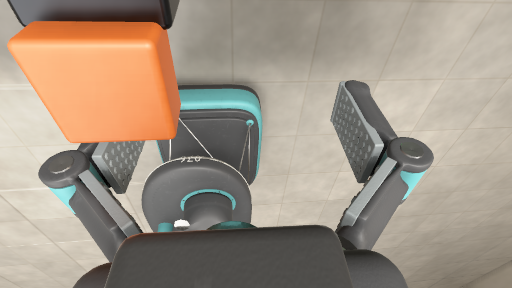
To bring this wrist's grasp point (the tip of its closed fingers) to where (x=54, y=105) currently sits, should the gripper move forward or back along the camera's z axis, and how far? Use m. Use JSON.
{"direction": "back", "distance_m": 0.071}

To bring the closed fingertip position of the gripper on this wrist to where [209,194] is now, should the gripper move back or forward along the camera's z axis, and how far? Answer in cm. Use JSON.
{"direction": "forward", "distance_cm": 65.6}

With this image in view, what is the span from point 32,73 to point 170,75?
30mm

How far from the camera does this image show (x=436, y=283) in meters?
3.580

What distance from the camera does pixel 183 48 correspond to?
0.904 metres

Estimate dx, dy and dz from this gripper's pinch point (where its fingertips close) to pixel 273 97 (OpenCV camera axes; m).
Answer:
(0.080, -0.172, 0.956)

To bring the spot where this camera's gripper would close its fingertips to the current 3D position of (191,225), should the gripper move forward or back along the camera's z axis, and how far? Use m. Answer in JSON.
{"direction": "forward", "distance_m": 0.605}

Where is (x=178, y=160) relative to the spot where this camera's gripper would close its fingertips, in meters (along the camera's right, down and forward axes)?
(-0.214, 0.068, 0.616)

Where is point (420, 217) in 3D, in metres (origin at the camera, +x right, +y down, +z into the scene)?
(1.286, 0.575, 2.054)

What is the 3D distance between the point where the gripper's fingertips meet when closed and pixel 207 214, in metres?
0.670

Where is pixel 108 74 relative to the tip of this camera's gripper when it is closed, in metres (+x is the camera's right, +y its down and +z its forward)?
(-0.026, 0.005, -0.075)

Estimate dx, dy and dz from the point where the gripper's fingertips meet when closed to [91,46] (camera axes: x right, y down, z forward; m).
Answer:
(-0.027, 0.000, -0.079)

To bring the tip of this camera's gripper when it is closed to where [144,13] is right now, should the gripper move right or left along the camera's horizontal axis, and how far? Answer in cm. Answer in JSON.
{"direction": "left", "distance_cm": 1.8}

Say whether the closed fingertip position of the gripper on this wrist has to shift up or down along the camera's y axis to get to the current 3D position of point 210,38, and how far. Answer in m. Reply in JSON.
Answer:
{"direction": "up", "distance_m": 0.337}

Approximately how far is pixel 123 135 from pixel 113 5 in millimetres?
32

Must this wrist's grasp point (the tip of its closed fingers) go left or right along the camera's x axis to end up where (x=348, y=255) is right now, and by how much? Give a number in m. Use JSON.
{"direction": "right", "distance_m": 0.028}

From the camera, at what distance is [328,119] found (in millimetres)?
1211

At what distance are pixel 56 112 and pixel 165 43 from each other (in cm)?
3.2

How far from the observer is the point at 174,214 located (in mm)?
875

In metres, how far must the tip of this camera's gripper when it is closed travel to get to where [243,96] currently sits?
0.832
